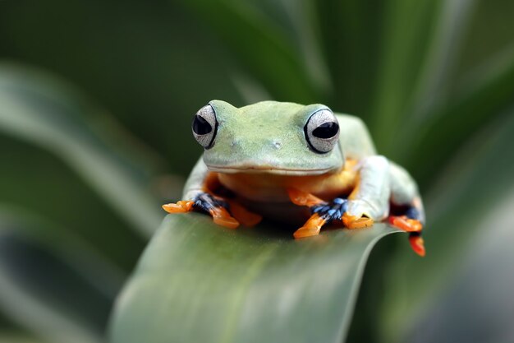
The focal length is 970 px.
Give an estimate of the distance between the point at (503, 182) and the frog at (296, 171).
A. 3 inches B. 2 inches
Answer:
A. 3 inches
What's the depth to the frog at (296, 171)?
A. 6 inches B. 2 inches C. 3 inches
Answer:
A. 6 inches
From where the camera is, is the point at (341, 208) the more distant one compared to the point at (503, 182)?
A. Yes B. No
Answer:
B. No
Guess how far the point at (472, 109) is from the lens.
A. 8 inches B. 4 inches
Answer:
A. 8 inches
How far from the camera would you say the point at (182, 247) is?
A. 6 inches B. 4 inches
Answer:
A. 6 inches
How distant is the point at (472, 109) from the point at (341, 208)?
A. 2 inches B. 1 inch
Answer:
A. 2 inches
